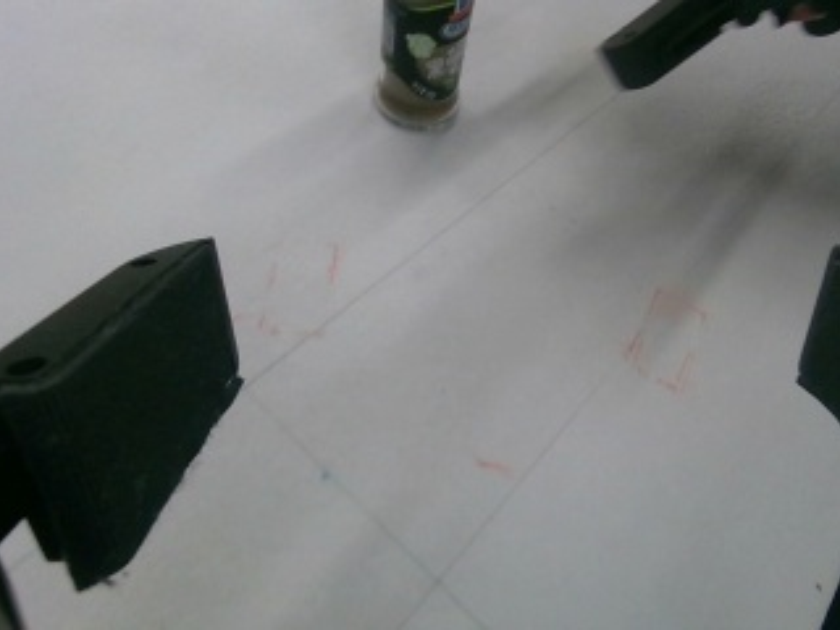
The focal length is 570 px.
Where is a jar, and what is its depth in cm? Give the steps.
Pixel: (421, 61)
Edge pixels: (384, 60), (459, 66)
Apparent size = √((459 - 384)² + (66 - 60)²) = 75 px
Actual size ≈ 3.3 cm
Distance from the camera = focal length · actual size / apparent size = 570 · 3.3 / 75 = 25.1 cm
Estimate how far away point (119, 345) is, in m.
0.06
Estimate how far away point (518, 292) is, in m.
0.24
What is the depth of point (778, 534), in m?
0.20
